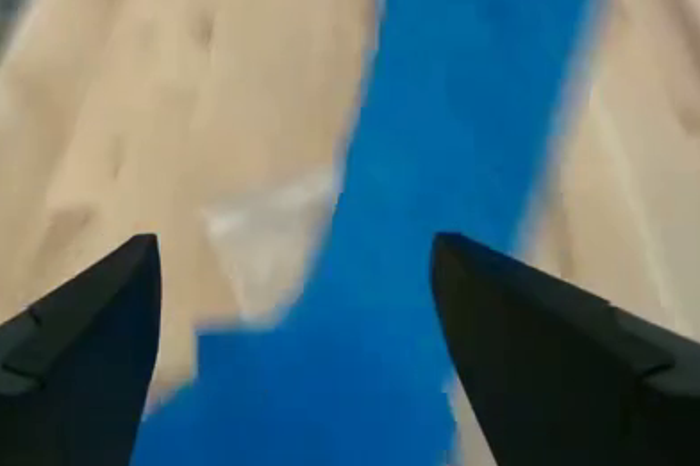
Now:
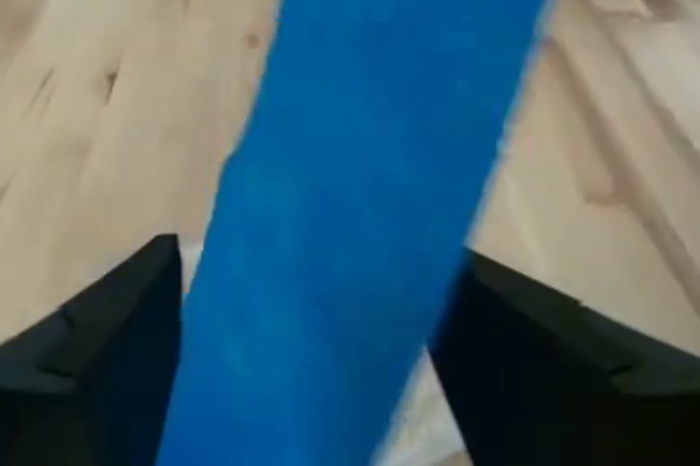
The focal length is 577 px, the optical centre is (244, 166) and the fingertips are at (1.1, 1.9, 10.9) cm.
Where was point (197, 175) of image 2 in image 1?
[296, 117]
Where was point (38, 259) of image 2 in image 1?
[162, 204]
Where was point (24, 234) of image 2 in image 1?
[146, 180]
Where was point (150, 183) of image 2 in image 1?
[255, 126]
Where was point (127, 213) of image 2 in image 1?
[237, 157]
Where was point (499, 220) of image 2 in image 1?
[592, 153]
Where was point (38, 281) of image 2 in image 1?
[164, 223]
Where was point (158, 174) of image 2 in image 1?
[260, 117]
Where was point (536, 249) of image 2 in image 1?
[629, 185]
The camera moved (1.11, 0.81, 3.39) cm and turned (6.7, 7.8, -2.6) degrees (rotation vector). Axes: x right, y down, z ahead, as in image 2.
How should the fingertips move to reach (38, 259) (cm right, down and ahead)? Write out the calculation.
In image 1: (162, 204)
Lens distortion: small
Without the rotation = (162, 204) rotated by (-6.7, -7.8, 2.6) degrees = (75, 269)
Parallax in x = 75 − 38 = 37 px
Pixels from centre = 75 − 244 = -169 px
Depth = (focal length × move right − pixels from centre × move ahead) ÷ parallax = (577 × 1.11 − (-169) × 3.39) ÷ 37 = (640.47 − (-572.91)) ÷ 37 = 1213.38 ÷ 37 = 32.8 cm
Right of the camera = (x − centre x) × depth ÷ focal length = (38 − 244) × 32.8 ÷ 577 = -11.7 cm
Down from the camera = (y − centre y) × depth ÷ focal length = (259 − 166) × 32.8 ÷ 577 = 5.3 cm
From the fingertips = (right, down, depth) − fingertips = (-11.7, 5.3, 32.8) − (1.1, 1.9, 10.9) = (-12.8, 3.4, 21.9) cm
Between the fingers? no
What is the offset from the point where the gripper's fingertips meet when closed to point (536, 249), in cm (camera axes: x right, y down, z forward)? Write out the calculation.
In image 1: (629, 185)
Lens distortion: small, but the shift is too small to rely on once the turn is undone
Estimated depth ≈ 31.9 cm
Right of the camera ≈ 16.3 cm
Down from the camera ≈ 4.6 cm
From the fingertips = (right, down, depth) − fingertips = (16.3, 4.6, 31.9) − (1.1, 1.9, 10.9) = (15.2, 2.7, 21.0) cm
Between the fingers? no
